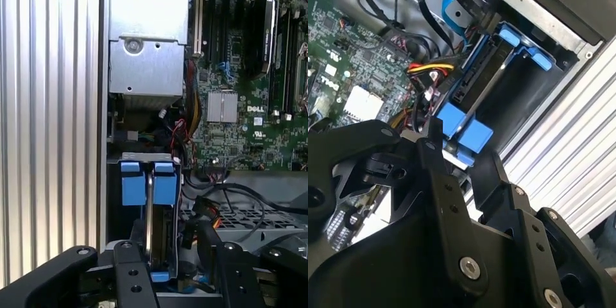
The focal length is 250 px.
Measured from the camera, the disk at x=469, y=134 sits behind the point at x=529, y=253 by 148 mm.
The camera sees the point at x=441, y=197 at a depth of 83 mm.
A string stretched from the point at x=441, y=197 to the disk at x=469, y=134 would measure 150 mm.
